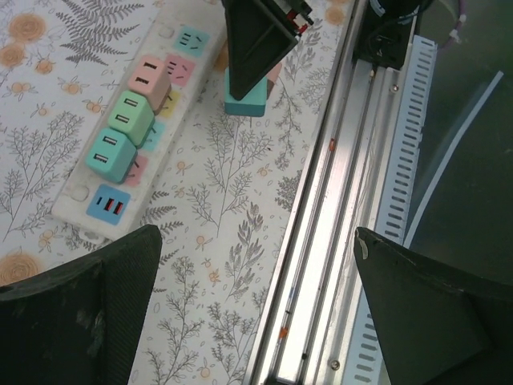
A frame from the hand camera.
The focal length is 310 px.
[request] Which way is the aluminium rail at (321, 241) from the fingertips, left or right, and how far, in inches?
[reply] Right 3.0 inches.
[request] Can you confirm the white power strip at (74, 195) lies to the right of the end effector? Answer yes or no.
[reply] No.
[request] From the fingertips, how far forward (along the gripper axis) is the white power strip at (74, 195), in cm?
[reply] Around 11.6 centimetres.
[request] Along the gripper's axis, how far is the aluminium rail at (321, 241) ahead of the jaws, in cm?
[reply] Around 11.3 centimetres.
